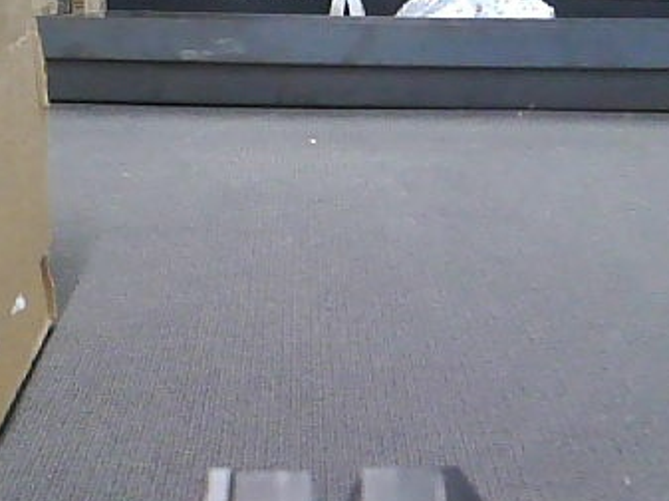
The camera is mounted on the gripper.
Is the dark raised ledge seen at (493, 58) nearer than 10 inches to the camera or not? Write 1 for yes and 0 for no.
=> 0
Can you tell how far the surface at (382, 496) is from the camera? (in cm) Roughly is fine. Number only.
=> 10
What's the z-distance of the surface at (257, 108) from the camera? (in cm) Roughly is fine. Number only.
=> 91
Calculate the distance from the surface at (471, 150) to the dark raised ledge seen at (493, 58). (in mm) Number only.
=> 150
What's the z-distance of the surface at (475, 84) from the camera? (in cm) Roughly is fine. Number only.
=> 92
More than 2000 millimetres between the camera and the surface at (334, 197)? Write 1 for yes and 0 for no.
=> 0
